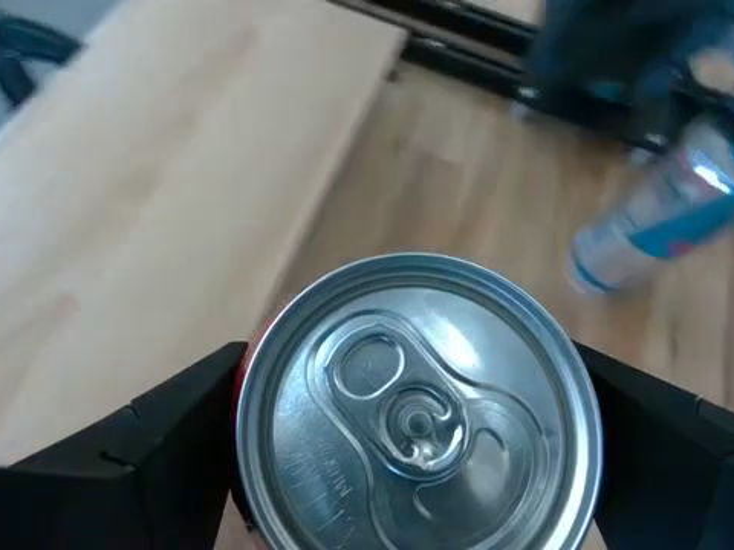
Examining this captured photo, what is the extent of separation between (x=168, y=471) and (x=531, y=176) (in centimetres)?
38.7

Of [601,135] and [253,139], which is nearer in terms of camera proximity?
[253,139]

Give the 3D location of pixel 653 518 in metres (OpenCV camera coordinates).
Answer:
(0.042, 0.036, 0.073)

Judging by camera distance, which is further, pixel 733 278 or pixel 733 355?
pixel 733 278

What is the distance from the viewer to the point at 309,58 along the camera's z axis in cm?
36.9

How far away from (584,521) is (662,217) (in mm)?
248

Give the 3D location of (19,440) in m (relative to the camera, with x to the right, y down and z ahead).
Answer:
(-0.169, 0.081, 0.233)

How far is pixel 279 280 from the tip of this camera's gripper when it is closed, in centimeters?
18.9

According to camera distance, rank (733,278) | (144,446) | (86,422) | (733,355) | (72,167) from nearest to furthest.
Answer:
1. (144,446)
2. (86,422)
3. (72,167)
4. (733,355)
5. (733,278)

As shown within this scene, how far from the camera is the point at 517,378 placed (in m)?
0.084

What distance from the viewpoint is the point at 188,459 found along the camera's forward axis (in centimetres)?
7.5

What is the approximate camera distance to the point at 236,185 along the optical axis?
0.313 metres

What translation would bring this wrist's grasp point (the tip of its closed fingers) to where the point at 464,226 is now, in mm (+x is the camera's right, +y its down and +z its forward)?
(65, -56, 265)

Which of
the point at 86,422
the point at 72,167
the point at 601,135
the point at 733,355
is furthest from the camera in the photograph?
the point at 601,135

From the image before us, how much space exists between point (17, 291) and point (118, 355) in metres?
0.070

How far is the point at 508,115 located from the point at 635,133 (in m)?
0.103

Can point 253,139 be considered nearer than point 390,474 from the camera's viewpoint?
No

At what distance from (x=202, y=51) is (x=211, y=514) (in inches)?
14.03

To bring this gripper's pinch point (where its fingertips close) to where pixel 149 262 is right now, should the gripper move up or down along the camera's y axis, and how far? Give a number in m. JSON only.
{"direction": "up", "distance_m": 0.028}

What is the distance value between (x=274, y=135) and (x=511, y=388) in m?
0.289

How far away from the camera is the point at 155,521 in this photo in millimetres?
65

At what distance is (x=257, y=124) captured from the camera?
1.104ft

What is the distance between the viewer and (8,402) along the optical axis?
0.240 meters

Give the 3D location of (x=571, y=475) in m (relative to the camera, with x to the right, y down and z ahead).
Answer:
(0.032, 0.032, 0.079)

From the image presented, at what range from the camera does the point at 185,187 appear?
0.307 meters

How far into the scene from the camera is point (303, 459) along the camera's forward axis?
0.079 metres

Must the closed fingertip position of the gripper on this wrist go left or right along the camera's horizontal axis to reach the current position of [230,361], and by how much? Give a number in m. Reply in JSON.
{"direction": "left", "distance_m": 0.033}
